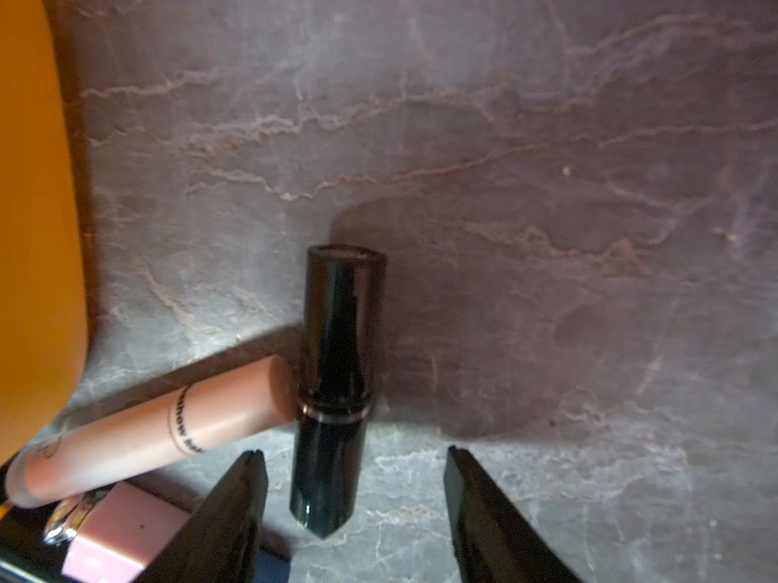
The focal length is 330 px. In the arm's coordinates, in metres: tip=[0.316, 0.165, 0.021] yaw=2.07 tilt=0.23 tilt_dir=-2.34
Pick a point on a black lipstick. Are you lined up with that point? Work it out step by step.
Black lipstick: at (335, 383)
Going straight down, the gripper lands at: (353, 471)
Gap right in the image ≈ -0.003 m
Gap up in the image ≈ 0.029 m
Image right, in the arm's axes = (cos(yaw), sin(yaw)) = (cos(2.07), sin(2.07)) = (-0.479, 0.878)
Image up, in the arm's axes = (-sin(yaw), cos(yaw)) = (-0.878, -0.479)
Move = gap right × image right + gap up × image up = -0.003 × (-0.479, 0.878) + 0.029 × (-0.878, -0.479) = (-0.024, -0.017) m
New position = tip + move = (0.316, 0.165) + (-0.024, -0.017) = (0.292, 0.148) m
Distance to move = √((-0.024)² + (-0.017)²) = 0.029 m
Lined up (within 0.02 m)? 0.029 ≥ 0.02, so no
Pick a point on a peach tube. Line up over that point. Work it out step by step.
Peach tube: at (153, 433)
Going straight down, the gripper lands at: (353, 471)
Gap right in the image ≈ -0.057 m
Gap up in the image ≈ 0.011 m
Image right, in the arm's axes = (cos(yaw), sin(yaw)) = (cos(2.07), sin(2.07)) = (-0.479, 0.878)
Image up, in the arm's axes = (-sin(yaw), cos(yaw)) = (-0.878, -0.479)
Move = gap right × image right + gap up × image up = -0.057 × (-0.479, 0.878) + 0.011 × (-0.878, -0.479) = (0.018, -0.055) m
New position = tip + move = (0.316, 0.165) + (0.018, -0.055) = (0.334, 0.110) m
Distance to move = √(0.018² + (-0.055)²) = 0.058 m
Lined up already (within 0.02 m)? 0.058 ≥ 0.02, so no
